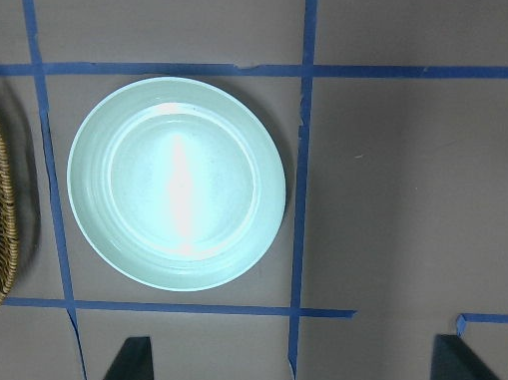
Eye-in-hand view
Input: If the end effector travels 50 centimeters straight along where it's pointed, does it stop short of the plate at pixel (177, 178)?
A: No
B: Yes
Output: A
Input: Are the gripper and the plate at pixel (177, 178) aligned to within 4 centimeters?
A: Yes
B: No
Output: B
